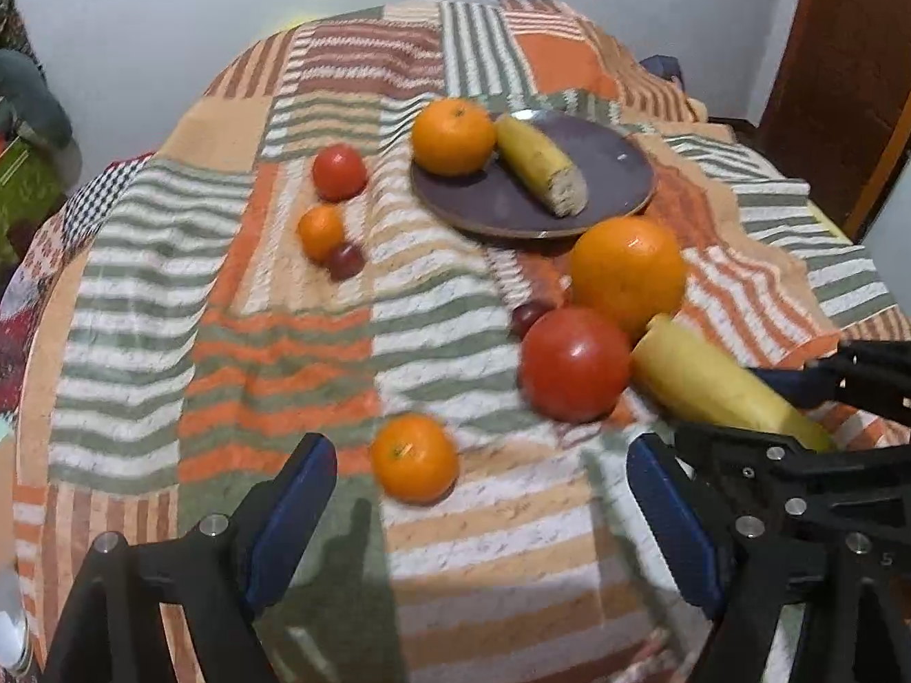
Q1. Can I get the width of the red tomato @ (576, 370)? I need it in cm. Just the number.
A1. 4.6

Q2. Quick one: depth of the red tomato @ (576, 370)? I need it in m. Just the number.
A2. 0.165

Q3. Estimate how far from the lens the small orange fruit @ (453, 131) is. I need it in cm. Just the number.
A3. 29.1

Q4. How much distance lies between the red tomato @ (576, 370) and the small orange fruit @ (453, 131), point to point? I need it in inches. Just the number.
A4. 8.4

